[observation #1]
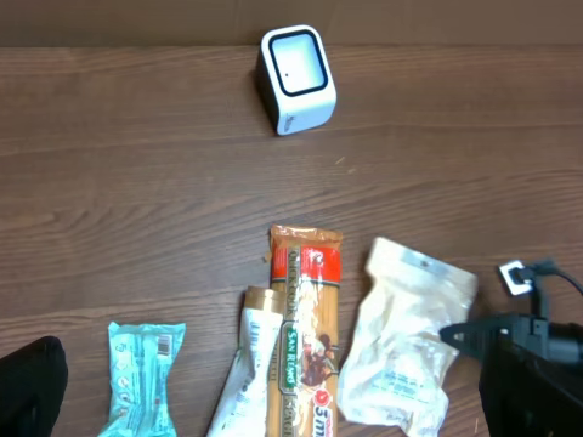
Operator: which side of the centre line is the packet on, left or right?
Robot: left
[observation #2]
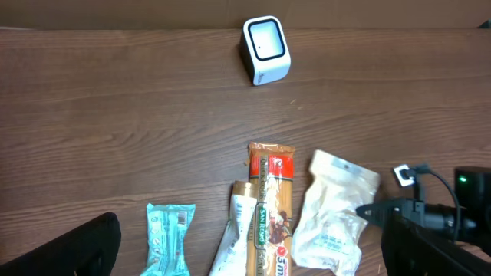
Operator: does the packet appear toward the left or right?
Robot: left
